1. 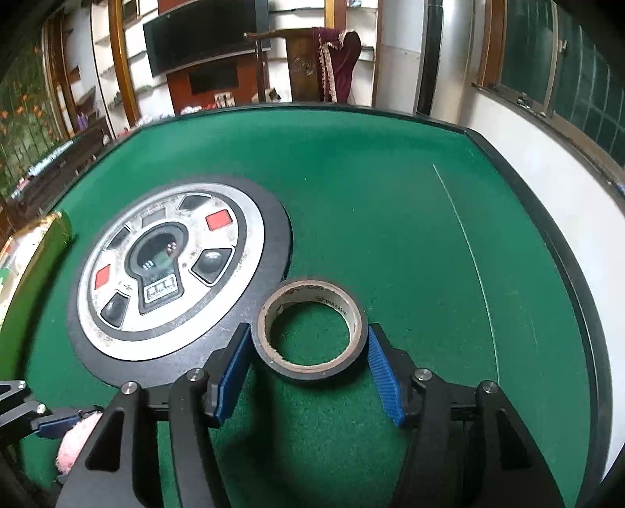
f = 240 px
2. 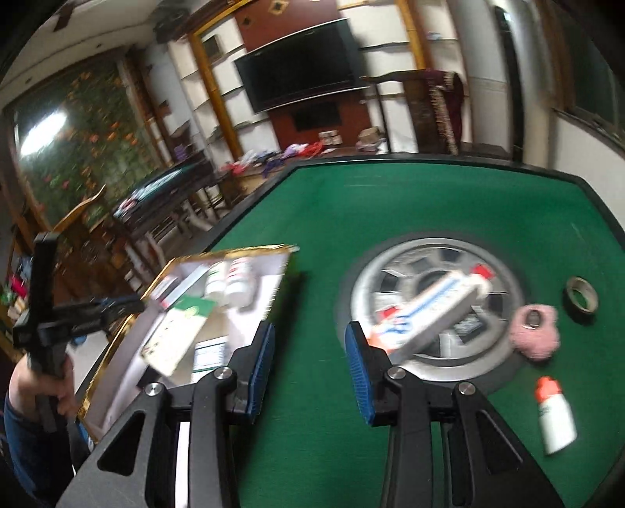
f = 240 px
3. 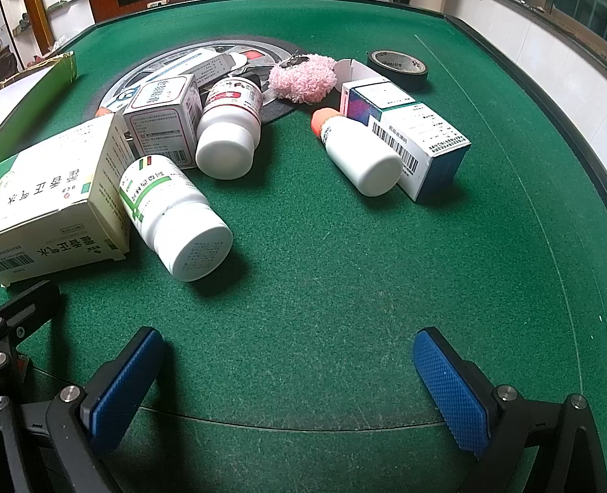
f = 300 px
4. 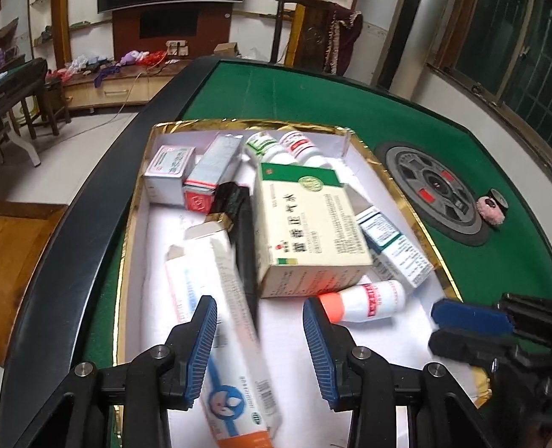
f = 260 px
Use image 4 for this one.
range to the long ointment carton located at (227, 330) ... 0.129 m
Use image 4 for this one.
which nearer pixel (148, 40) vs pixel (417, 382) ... pixel (417, 382)
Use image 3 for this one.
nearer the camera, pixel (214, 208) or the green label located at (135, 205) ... the green label located at (135, 205)
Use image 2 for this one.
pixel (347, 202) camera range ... 0.422 m
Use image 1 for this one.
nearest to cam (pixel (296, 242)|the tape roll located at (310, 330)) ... the tape roll located at (310, 330)
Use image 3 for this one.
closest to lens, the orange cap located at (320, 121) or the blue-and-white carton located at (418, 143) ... the blue-and-white carton
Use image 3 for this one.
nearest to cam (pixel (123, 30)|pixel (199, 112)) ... pixel (199, 112)
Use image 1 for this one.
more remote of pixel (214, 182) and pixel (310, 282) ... pixel (214, 182)
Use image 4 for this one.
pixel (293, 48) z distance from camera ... 1.730 m
